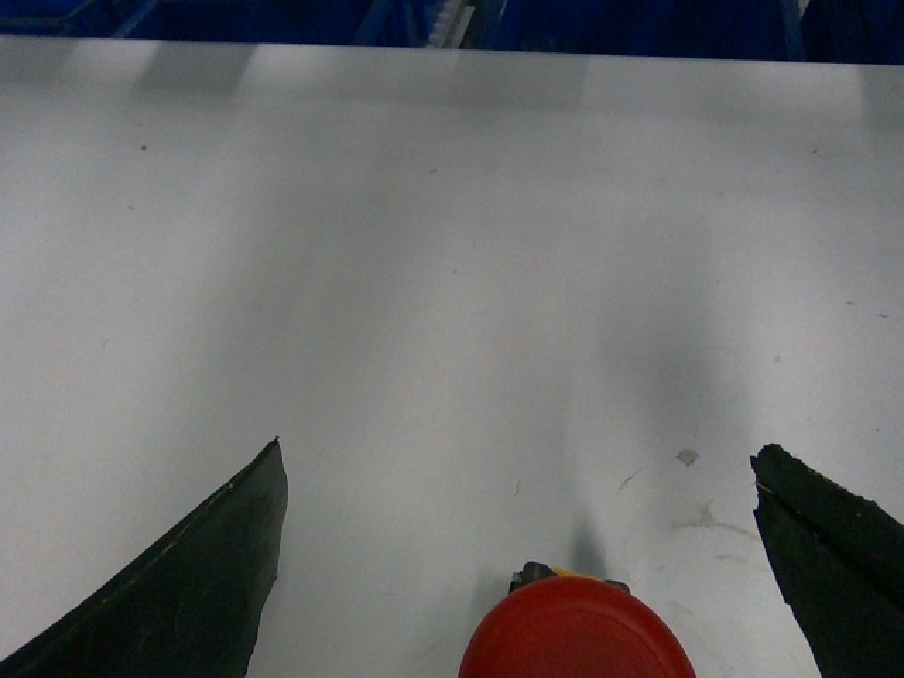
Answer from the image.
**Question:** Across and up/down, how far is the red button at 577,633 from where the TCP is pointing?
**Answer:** 0.008 m to the right, then 0.011 m down

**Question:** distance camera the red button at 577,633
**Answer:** ~0.086 m

